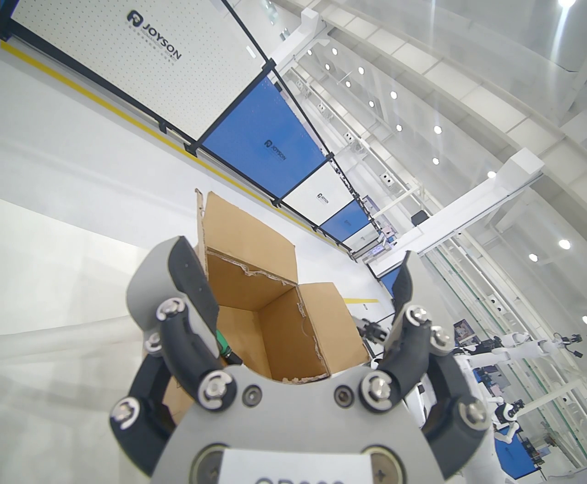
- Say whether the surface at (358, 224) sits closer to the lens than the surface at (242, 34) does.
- no
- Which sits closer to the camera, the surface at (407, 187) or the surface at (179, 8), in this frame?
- Pretty sure it's the surface at (179, 8).
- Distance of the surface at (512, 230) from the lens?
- 5.72 m or so.
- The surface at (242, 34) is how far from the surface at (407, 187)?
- About 6.06 m, straight-line.
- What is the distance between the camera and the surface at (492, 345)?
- It's about 1.69 m away.
